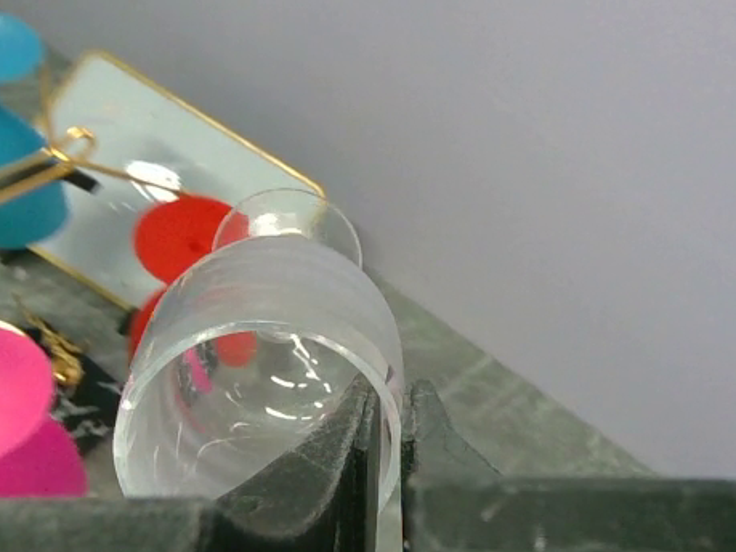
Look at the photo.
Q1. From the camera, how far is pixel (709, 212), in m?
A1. Looks like 0.497 m.

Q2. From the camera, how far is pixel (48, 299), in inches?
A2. It's about 26.4 in away.

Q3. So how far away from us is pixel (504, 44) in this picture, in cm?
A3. Somewhere near 52.4 cm.

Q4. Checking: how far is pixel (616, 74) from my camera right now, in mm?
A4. It's roughly 483 mm from the lens.

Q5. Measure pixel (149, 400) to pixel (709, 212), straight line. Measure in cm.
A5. Around 48.6 cm.

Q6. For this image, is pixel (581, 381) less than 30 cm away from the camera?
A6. No.

